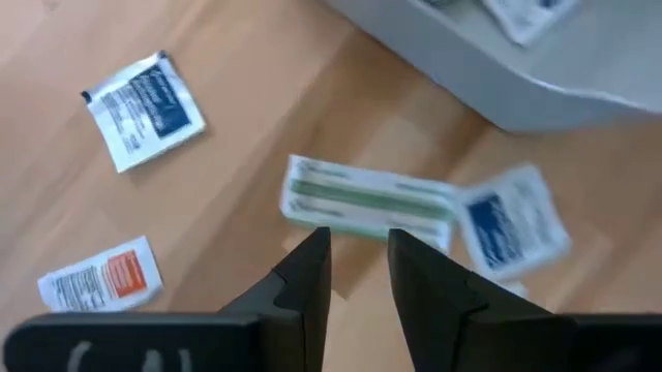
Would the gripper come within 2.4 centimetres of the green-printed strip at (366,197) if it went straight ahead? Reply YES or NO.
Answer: YES
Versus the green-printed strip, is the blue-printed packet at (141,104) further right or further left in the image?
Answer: left
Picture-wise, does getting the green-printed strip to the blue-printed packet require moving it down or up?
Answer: up
